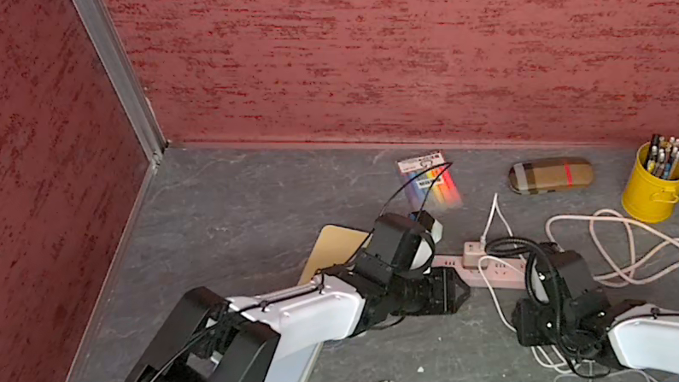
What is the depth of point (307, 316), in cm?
59.8
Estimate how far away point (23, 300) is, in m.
0.864
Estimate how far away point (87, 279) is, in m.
1.035
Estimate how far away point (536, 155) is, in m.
1.227
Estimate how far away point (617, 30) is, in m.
1.055
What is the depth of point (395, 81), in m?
1.135
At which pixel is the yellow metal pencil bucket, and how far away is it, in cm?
(648, 196), 107.0 cm
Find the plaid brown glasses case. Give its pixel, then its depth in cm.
(524, 177), 114.3 cm
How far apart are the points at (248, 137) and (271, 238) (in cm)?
27.0
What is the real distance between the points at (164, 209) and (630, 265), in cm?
84.3
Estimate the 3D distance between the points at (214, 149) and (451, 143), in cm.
47.2
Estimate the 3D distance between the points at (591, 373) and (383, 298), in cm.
38.9
